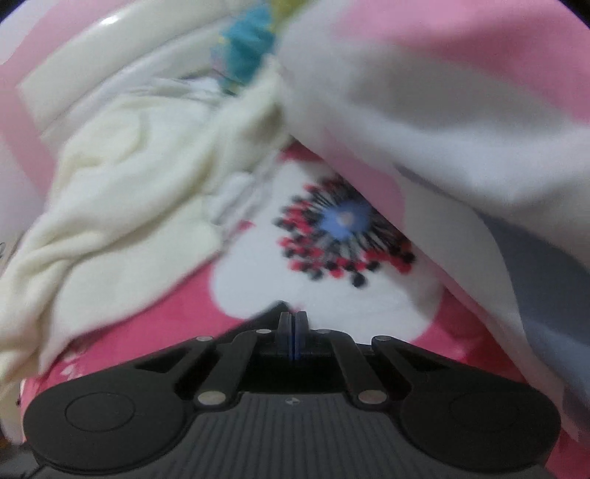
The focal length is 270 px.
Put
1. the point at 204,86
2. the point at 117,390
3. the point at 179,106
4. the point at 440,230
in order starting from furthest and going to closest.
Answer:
the point at 204,86, the point at 179,106, the point at 440,230, the point at 117,390

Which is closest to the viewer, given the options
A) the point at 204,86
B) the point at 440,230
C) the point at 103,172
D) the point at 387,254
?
the point at 440,230

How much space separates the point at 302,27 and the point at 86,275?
293mm

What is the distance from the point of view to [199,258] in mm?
243

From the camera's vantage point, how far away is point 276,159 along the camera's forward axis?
1.018 ft

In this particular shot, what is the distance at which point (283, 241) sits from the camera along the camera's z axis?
242mm

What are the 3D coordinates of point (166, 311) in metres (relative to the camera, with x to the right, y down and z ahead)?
(-0.111, 0.051, 0.225)

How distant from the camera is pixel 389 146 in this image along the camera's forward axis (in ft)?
0.364

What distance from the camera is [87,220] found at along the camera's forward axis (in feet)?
0.690

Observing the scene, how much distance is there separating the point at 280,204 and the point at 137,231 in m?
0.146

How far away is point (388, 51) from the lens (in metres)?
0.084

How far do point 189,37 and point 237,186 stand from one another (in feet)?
2.093

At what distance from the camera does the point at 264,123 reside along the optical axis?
0.913 feet

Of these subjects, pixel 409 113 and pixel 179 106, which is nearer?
pixel 409 113

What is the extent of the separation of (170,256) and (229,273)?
0.061 m

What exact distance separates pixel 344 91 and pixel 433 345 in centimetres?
15.0

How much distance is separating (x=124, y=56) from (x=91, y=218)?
61.9 centimetres

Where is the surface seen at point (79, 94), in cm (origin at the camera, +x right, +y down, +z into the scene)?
(-56.7, -42.5, 47.6)

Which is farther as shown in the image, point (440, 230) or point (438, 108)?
point (440, 230)

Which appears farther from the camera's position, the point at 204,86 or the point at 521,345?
the point at 204,86

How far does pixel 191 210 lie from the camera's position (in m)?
0.258

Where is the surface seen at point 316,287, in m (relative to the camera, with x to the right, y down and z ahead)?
(0.017, 0.024, 0.199)

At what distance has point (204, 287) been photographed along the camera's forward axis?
232 mm
